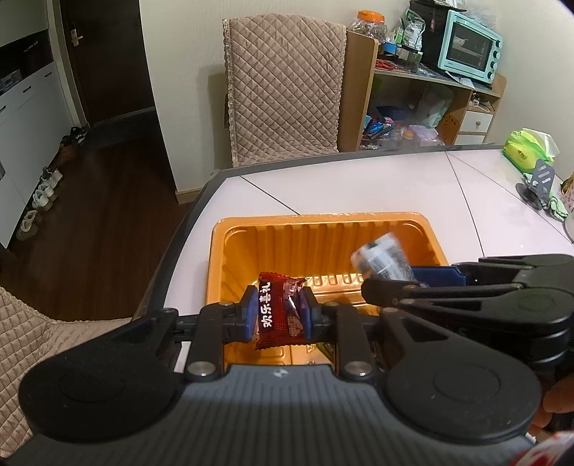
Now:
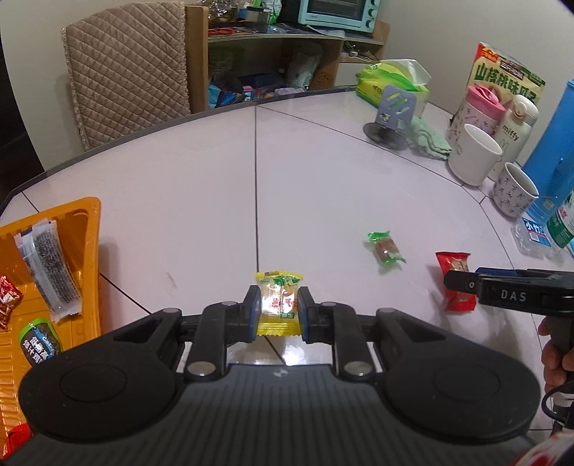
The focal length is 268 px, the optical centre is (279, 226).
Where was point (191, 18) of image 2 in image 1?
[351, 44]
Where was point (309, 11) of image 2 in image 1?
[447, 57]
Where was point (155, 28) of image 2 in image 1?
[318, 45]
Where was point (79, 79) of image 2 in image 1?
[239, 74]
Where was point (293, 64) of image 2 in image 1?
[424, 103]
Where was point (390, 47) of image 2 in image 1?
[505, 100]
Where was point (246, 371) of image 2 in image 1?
on the gripper
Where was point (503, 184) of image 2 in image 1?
out of view
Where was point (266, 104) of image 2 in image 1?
[451, 152]
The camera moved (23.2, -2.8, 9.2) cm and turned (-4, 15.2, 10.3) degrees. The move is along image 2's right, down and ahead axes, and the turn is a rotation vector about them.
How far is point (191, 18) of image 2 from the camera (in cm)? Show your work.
Match in image 1: (351, 44)
Lens distortion: too large to triangulate
Estimated depth ~ 63.8 cm
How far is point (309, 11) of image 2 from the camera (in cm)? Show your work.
Match in image 1: (447, 57)
Lens distortion: too large to triangulate
Estimated depth ~ 80.6 cm
